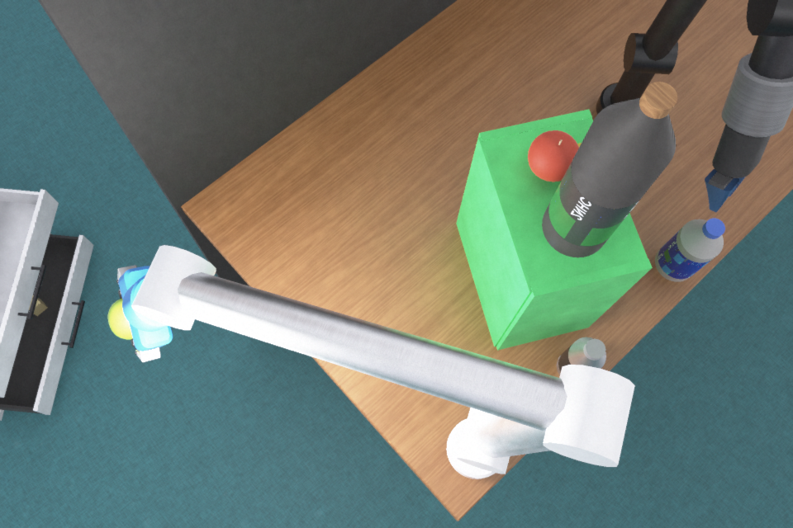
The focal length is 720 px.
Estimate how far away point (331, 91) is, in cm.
136.1
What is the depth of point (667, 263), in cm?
122.0
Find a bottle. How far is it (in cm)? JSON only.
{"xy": [690, 249], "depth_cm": 114.8}
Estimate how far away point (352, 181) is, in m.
1.307
